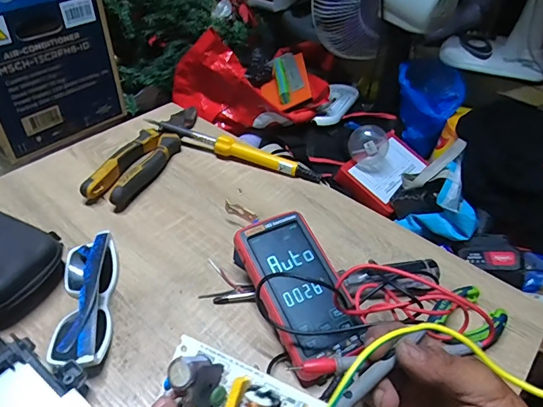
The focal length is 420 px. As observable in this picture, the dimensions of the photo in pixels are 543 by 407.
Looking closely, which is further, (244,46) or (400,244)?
(244,46)

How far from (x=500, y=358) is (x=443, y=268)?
105mm

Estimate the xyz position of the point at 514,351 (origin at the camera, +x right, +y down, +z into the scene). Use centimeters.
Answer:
(22.5, 13.7, 38.5)

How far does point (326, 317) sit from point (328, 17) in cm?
82.4

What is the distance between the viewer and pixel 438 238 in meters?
0.892

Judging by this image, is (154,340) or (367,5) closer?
(154,340)

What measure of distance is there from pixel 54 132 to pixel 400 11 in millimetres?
793

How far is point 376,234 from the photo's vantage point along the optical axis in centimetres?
48.7

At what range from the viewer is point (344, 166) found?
3.303 feet

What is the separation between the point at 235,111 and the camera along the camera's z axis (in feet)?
3.471

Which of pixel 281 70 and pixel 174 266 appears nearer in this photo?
pixel 174 266

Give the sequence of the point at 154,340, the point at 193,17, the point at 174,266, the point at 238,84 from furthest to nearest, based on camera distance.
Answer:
the point at 193,17 > the point at 238,84 > the point at 174,266 > the point at 154,340

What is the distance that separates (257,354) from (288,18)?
1.145 meters

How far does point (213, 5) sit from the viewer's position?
3.802 ft

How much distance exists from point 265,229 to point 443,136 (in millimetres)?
771

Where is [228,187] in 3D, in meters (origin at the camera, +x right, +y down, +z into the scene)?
(-0.055, -0.021, 0.536)

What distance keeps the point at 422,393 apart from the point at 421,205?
648 millimetres

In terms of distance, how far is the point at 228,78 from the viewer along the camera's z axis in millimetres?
976

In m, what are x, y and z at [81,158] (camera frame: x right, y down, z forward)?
(-0.259, -0.062, 0.568)

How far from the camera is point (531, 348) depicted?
38.9cm

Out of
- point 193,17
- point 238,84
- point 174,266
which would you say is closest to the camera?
point 174,266

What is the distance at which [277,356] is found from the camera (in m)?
0.370

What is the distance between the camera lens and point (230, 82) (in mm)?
981
